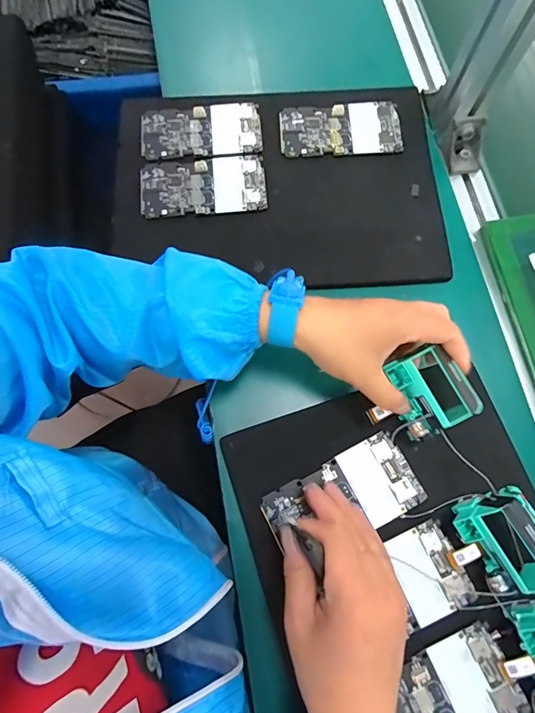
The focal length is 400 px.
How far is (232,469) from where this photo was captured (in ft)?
1.156

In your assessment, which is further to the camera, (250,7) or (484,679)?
(250,7)

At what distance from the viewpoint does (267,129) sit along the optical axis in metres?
0.447

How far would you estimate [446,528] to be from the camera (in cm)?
33.5

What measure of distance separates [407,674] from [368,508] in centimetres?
12.3

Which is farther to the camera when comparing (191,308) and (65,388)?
(65,388)

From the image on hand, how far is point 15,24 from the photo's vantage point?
438 millimetres

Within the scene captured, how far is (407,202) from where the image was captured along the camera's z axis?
0.424 metres

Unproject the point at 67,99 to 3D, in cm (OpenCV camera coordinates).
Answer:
(-29.2, -37.5, 57.9)

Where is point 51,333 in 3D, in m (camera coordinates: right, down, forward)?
(-0.156, -0.017, 0.287)

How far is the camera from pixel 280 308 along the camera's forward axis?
0.972 feet

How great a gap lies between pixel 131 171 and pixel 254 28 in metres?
1.144

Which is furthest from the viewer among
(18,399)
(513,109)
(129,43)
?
(513,109)

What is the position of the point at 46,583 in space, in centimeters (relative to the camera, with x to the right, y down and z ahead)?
(-10.7, 11.0, 19.2)

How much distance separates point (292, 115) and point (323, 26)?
1137 mm

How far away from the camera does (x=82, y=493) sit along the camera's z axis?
23.0 centimetres

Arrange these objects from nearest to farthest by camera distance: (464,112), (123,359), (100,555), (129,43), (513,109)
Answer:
(100,555) < (123,359) < (464,112) < (129,43) < (513,109)

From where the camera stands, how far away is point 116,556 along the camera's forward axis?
21.5 centimetres

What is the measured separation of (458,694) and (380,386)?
243mm

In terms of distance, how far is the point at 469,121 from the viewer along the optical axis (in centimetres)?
42.2

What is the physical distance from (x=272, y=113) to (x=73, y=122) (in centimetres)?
32.5

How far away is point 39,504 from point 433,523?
0.975 ft
